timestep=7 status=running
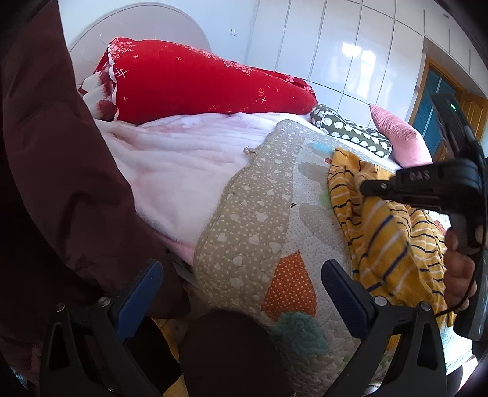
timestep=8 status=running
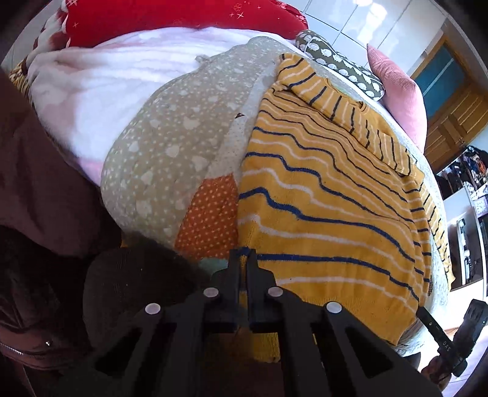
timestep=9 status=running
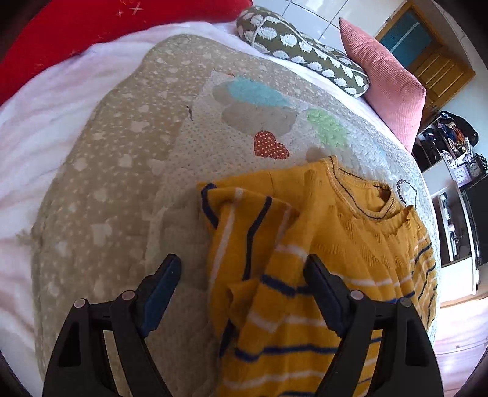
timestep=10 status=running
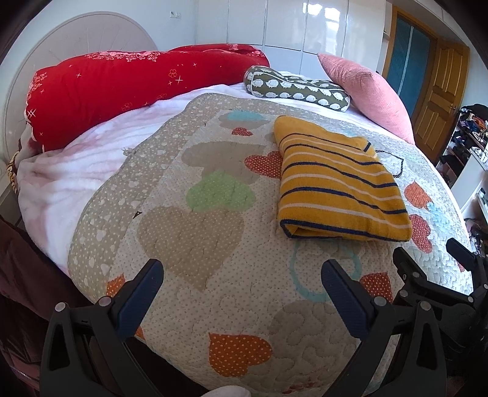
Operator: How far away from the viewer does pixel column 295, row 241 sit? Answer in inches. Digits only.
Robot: 8.4
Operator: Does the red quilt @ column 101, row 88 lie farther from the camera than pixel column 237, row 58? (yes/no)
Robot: no
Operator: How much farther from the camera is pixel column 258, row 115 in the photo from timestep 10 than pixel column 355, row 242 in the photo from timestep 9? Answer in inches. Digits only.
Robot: 12.9
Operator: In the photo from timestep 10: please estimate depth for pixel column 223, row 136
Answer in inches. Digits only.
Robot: 14.7
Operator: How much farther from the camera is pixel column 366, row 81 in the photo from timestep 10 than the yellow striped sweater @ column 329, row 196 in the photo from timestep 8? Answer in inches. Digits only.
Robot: 8.0
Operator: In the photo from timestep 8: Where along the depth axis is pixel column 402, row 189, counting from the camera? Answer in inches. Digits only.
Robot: 9.9
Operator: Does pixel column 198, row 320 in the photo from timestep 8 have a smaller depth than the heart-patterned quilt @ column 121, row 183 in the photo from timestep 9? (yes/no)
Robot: yes
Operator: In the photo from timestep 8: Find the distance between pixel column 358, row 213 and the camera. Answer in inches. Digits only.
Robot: 7.0
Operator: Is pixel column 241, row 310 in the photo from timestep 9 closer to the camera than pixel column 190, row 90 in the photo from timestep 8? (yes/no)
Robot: yes
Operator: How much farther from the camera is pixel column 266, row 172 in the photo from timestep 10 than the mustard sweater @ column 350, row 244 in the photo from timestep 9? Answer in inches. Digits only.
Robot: 6.7
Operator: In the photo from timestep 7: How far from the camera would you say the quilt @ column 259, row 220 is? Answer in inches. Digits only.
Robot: 9.6
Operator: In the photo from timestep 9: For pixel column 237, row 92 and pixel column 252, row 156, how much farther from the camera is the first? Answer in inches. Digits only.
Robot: 1.4
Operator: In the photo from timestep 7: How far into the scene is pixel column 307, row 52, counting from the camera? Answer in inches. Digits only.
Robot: 60.9
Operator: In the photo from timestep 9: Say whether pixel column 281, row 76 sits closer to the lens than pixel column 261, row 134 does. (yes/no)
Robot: no
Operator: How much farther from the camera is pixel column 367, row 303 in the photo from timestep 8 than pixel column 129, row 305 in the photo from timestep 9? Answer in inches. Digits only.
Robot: 3.0
